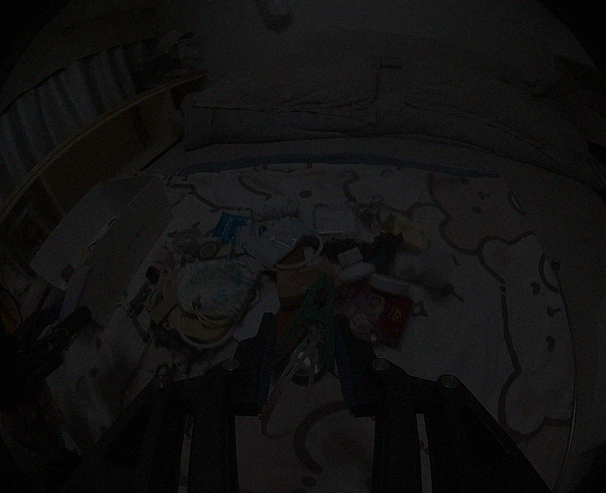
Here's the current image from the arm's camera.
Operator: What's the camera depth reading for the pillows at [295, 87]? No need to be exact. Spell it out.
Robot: sixty-six centimetres
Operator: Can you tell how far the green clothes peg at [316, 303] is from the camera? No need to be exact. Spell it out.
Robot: thirteen centimetres
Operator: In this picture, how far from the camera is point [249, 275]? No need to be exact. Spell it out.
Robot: thirty-one centimetres
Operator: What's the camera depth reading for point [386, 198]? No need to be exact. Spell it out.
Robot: forty-one centimetres
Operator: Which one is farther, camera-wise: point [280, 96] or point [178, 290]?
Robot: point [280, 96]
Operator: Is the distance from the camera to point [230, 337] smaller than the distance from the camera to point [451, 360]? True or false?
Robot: false
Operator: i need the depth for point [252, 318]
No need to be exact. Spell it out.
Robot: twenty-eight centimetres
